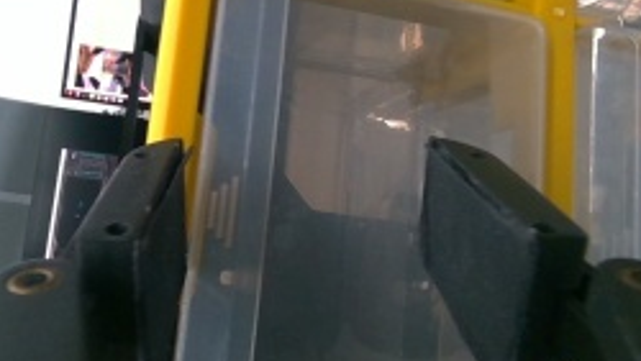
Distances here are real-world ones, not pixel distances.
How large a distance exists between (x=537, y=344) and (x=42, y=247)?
1.82m

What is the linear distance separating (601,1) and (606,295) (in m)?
0.11

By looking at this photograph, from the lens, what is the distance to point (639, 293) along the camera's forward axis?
7.1 centimetres

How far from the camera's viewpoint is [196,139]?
0.345ft

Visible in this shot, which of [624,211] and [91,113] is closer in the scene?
[624,211]

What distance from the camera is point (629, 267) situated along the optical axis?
77 mm

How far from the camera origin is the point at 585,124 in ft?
0.48

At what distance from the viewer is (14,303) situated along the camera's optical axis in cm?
6.0

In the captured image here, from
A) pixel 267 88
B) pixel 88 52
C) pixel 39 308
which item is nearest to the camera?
pixel 39 308

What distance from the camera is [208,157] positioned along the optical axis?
98 mm

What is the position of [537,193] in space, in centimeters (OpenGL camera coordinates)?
(3.1, -0.2, -8.5)

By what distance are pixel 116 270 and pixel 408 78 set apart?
0.09 meters

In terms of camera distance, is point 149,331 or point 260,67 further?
point 260,67

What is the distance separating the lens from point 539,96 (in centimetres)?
14.4

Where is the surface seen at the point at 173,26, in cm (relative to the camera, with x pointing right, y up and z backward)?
(-3.1, 3.3, -11.3)

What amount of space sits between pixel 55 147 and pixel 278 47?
1698 mm

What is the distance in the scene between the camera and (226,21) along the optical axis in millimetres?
112

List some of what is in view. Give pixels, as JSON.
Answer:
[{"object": "clear plastic drawer", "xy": [347, 229]}]
